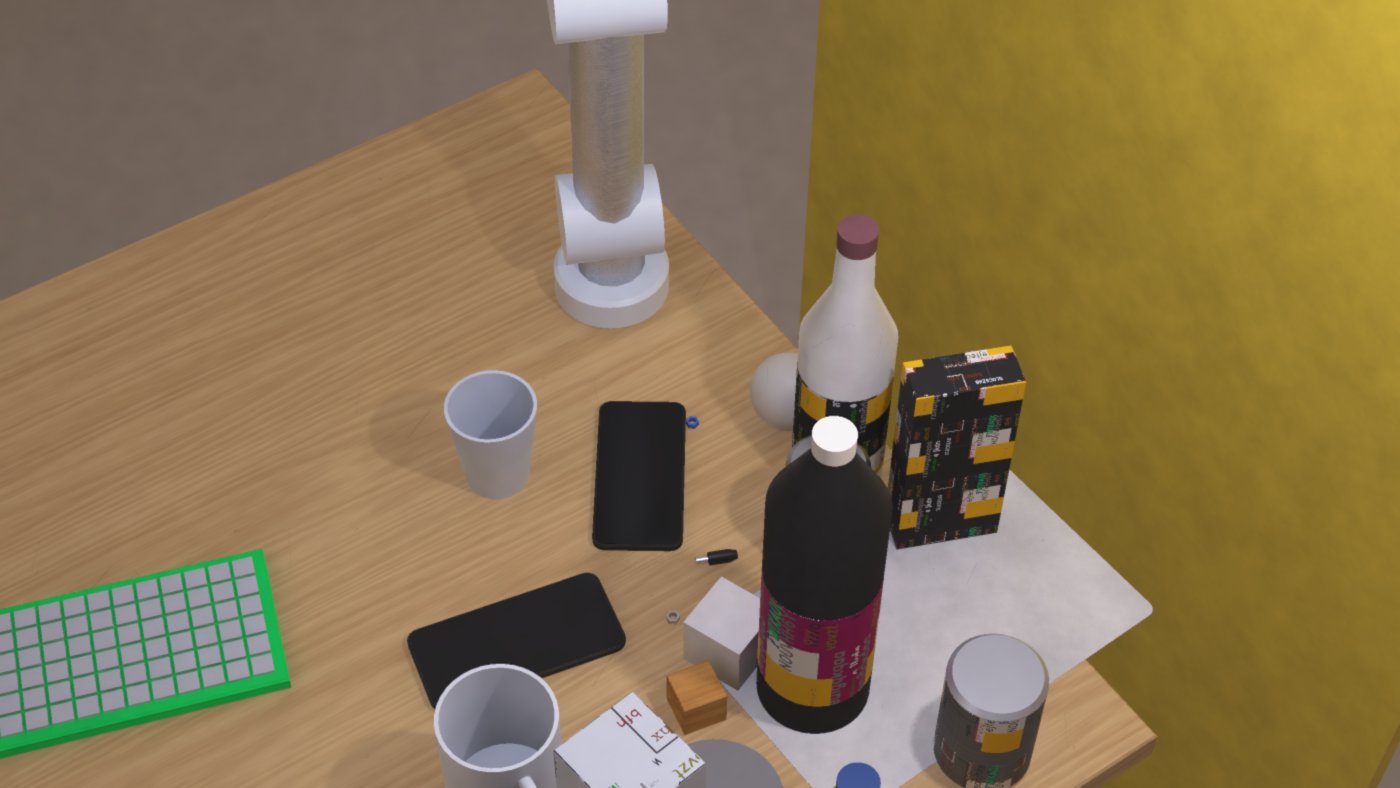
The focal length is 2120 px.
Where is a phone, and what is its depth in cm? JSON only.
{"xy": [521, 634], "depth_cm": 166.4}
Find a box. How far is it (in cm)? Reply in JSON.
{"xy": [953, 445], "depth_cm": 163.3}
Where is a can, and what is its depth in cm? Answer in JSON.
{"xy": [990, 711], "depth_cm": 150.4}
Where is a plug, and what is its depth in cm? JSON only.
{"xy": [718, 557], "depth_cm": 171.0}
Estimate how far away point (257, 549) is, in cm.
171.0
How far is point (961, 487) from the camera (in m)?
1.679
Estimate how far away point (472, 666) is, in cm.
164.5
